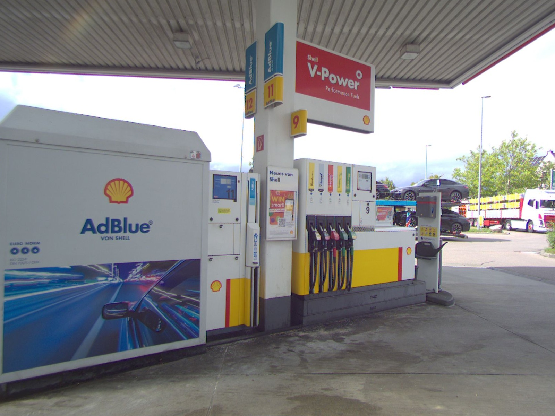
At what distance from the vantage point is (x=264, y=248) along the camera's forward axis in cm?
422

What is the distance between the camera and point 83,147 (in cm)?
300

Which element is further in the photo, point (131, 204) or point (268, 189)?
point (268, 189)

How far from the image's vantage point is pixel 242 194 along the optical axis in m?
4.01

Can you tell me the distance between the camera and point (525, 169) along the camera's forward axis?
54.0m

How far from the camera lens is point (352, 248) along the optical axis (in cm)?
490

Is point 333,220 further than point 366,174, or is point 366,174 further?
point 366,174

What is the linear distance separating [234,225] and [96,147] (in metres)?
1.60

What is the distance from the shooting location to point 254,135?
4.40 meters

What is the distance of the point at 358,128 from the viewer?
5.32 meters

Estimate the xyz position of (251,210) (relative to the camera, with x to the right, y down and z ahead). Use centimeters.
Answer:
(-31, 3, 408)

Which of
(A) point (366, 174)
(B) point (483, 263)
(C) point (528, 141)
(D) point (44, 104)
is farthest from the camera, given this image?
(C) point (528, 141)

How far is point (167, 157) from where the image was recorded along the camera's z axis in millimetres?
3412

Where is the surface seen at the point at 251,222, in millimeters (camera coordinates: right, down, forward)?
(-309, 163, 4057)

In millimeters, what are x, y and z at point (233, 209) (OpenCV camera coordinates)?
(-506, 15, 3931)

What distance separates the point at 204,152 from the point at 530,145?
6960cm

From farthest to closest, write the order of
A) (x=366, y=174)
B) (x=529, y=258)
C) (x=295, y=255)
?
(x=529, y=258) > (x=366, y=174) > (x=295, y=255)

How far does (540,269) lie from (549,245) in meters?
7.72

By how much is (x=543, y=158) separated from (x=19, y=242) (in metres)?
87.4

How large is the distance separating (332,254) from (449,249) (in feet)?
38.7

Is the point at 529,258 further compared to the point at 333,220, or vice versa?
the point at 529,258

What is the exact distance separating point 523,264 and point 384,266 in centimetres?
824

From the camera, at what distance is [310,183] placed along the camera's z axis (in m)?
4.50
